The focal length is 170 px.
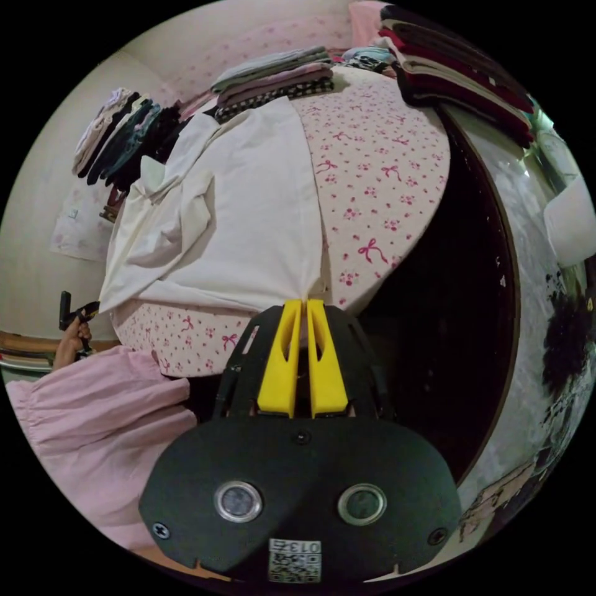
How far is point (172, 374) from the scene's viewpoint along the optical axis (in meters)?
0.30

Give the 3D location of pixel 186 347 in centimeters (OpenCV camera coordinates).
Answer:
(-21.6, 8.5, 29.2)

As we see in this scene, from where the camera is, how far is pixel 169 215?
35.2 cm

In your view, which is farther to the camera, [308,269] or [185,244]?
[185,244]

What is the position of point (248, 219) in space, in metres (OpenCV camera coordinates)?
(-0.085, -0.144, 0.273)

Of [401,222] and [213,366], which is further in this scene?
[213,366]

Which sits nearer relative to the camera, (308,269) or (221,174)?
(308,269)

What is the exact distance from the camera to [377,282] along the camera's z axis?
20.9 cm

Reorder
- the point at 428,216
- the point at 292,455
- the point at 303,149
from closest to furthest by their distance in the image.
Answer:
1. the point at 292,455
2. the point at 428,216
3. the point at 303,149

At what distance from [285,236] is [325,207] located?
76 mm

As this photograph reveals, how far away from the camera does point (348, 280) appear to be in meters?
0.22

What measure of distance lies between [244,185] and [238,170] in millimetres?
65

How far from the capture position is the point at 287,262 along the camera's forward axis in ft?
0.79

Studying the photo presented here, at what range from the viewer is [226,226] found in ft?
0.94

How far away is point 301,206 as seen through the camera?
0.25 meters

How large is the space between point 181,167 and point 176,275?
0.43 meters

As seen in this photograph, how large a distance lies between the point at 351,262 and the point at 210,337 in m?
0.25

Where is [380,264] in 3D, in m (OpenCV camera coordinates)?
(0.107, -0.051, 0.209)

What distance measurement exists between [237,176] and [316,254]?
0.27 meters

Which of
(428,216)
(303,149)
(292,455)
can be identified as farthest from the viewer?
(303,149)

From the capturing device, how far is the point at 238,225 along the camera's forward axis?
0.28 m

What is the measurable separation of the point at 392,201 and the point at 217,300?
303 mm

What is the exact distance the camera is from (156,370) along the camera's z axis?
310 millimetres
